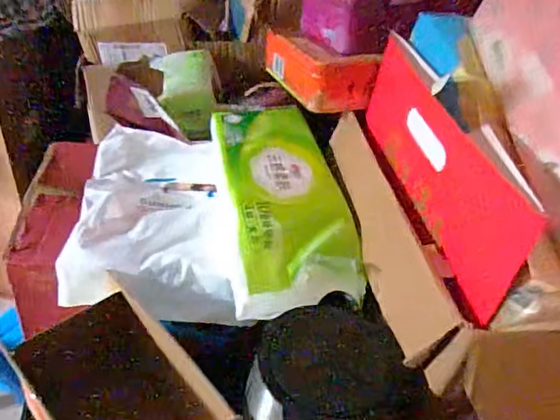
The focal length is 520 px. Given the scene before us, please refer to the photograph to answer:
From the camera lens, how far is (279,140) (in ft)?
2.325

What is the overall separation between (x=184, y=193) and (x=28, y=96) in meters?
0.871

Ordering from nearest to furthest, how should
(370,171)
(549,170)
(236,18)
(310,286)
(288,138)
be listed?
(549,170)
(310,286)
(370,171)
(288,138)
(236,18)

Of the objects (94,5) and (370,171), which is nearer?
(370,171)

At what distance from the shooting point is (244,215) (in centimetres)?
57.8

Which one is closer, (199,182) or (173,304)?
(173,304)

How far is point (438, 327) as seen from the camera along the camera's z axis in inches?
17.60

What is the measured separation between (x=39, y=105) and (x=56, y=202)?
0.816m

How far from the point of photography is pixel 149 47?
93.7cm

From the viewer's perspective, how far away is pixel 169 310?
0.618m

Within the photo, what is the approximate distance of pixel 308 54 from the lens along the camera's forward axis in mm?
728

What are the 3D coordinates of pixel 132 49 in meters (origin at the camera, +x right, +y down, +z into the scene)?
(-0.267, -0.290, 0.931)

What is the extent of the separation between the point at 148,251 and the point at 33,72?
985mm

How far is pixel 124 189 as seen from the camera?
2.446 feet

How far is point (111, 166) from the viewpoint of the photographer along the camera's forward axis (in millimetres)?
777

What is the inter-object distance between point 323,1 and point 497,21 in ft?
0.845

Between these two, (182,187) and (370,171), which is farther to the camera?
(182,187)

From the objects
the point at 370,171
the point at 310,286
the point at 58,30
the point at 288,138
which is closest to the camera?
the point at 310,286

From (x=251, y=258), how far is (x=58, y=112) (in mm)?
1121

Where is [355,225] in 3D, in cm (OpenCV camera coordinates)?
(8.5, 1.7, 60.5)

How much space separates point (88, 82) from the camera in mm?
960

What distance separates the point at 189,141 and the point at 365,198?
0.326m

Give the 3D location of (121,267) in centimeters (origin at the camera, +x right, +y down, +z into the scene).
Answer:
(-18.6, 6.8, 60.5)
